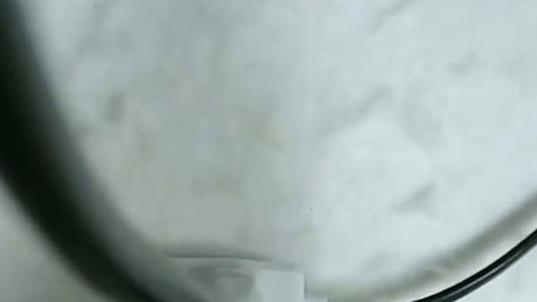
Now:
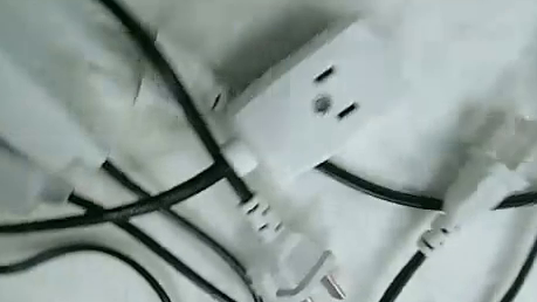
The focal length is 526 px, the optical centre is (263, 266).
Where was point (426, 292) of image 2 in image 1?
out of view
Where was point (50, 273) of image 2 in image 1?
out of view
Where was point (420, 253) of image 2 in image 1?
out of view
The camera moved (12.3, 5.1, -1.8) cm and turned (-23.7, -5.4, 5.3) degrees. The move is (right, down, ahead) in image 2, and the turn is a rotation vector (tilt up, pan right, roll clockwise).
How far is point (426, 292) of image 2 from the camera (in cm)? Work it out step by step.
Match in image 1: out of view, so can't triangulate
Estimated depth ≈ 20.5 cm
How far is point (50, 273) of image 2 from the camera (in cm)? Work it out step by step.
Match in image 1: out of view, so can't triangulate
Estimated depth ≈ 20.3 cm
